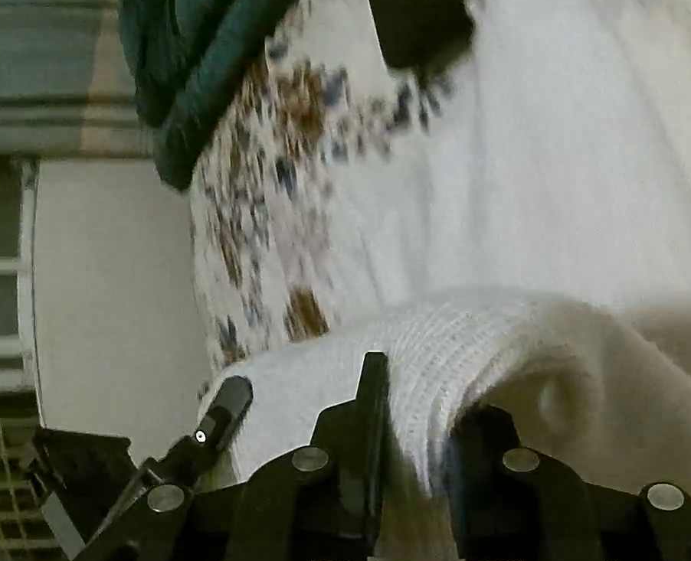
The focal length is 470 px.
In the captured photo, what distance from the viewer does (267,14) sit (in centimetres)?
74.0

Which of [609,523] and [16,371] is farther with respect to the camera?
[16,371]

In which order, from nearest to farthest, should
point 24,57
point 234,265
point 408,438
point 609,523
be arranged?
point 609,523 → point 408,438 → point 234,265 → point 24,57

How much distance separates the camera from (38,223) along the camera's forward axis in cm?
146.8

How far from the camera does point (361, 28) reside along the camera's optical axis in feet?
1.664

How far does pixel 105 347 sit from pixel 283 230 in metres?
1.089

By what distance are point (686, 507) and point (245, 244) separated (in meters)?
0.883

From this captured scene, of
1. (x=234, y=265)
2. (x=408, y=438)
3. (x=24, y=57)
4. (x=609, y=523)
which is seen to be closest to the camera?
(x=609, y=523)

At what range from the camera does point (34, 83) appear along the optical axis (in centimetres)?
139.0

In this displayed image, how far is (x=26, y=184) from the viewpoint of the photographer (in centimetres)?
151.7

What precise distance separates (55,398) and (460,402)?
1.665m

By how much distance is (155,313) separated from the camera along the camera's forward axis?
1.554m

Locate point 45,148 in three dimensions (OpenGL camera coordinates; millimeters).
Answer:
(-1129, 451, -1444)

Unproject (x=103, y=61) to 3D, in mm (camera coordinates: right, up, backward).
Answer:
(-981, 819, -1531)

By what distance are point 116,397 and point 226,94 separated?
3.471 ft

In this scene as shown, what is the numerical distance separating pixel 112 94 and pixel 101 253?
613 millimetres

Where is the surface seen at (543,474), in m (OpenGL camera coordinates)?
(0.033, -0.034, -0.071)

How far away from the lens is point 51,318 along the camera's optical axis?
1.412 metres

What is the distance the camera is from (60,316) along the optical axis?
1428mm

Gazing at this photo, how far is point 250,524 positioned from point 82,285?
1694mm

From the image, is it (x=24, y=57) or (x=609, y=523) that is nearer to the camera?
(x=609, y=523)

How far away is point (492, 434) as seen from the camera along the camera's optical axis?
0.088 m
